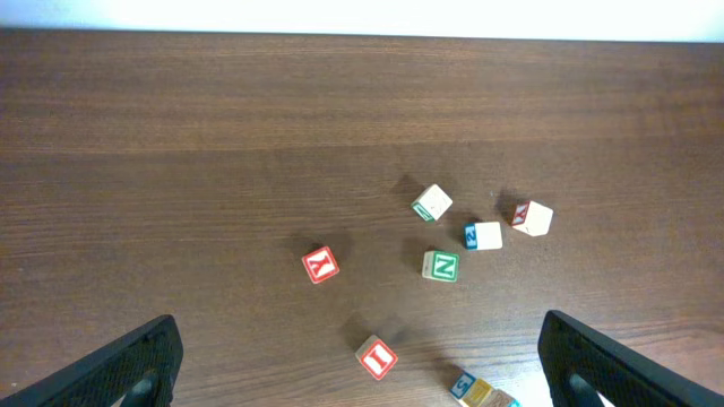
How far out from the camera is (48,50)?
16.04 inches

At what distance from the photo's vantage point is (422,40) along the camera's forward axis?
49.1 centimetres

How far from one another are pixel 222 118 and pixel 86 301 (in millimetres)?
237

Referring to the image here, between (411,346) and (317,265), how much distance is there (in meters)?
0.14

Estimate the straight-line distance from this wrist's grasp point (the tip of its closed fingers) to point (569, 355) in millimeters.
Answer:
49

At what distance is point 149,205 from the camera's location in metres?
0.39

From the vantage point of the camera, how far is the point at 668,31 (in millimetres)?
535

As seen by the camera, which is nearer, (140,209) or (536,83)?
(140,209)

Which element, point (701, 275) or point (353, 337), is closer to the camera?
point (353, 337)

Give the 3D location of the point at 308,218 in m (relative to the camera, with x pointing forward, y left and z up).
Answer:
(0.420, 0.063, -0.015)

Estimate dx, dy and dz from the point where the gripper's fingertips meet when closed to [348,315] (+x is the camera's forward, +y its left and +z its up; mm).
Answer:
(312, 15, -89)

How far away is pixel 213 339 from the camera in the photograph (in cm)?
38.0

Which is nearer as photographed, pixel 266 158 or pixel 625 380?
pixel 625 380

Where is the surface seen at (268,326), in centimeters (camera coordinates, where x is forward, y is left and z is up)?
(39.2, 10.2, -12.9)

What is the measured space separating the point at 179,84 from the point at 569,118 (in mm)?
509

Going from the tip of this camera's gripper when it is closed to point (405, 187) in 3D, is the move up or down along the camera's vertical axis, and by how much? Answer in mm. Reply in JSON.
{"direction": "up", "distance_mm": 56}

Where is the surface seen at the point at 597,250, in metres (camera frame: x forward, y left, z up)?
(0.478, -0.307, -0.059)

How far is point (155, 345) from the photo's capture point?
8.4cm

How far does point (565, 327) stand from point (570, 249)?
0.44 m

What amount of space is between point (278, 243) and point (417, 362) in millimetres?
205

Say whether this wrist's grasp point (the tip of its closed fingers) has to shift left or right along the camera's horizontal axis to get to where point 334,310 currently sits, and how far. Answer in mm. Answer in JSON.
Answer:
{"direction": "left", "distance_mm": 32}

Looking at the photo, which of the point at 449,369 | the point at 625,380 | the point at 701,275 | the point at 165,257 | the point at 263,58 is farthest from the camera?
the point at 701,275

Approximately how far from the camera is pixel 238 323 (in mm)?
387

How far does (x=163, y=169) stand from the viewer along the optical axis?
40.4cm

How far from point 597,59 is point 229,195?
55.0 cm

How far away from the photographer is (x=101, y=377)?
0.221 ft

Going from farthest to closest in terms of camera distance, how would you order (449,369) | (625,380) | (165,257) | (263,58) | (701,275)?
(701,275), (263,58), (449,369), (165,257), (625,380)
